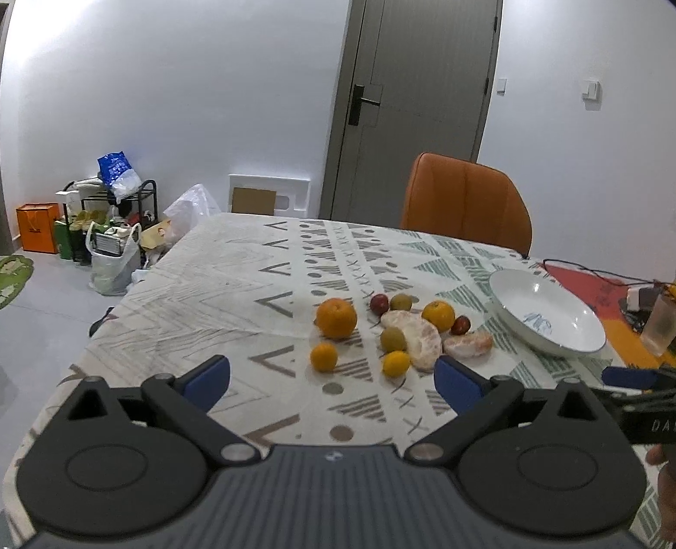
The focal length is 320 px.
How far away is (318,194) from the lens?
1796 mm

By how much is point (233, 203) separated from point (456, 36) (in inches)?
64.61

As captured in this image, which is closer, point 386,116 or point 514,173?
point 514,173

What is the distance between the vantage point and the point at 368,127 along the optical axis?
164.1 cm

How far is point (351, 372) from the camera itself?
0.290 metres

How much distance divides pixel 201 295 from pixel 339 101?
61.21 inches

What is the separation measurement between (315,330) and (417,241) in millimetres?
353

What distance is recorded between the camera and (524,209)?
35.54 inches

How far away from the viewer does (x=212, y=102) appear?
4.890 feet

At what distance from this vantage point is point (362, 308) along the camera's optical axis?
0.379 metres

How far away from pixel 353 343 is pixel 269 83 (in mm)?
1638

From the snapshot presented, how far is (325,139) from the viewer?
65.35 inches

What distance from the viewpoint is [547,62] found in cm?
102.6

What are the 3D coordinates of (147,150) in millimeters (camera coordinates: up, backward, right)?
(742, -1557, -1121)

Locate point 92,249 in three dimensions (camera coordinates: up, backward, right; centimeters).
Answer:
(14.6, -137.0, -132.9)

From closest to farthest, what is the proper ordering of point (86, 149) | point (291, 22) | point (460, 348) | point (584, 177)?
point (460, 348), point (584, 177), point (291, 22), point (86, 149)

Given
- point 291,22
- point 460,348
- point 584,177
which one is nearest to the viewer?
point 460,348

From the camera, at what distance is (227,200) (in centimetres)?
175.7

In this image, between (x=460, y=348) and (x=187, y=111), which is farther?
(x=187, y=111)

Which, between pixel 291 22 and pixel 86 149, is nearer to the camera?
pixel 291 22

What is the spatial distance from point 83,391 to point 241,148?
1.792 meters

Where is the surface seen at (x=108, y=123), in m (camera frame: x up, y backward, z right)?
(0.934, -1.429, -1.392)

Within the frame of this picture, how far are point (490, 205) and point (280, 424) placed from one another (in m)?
0.939
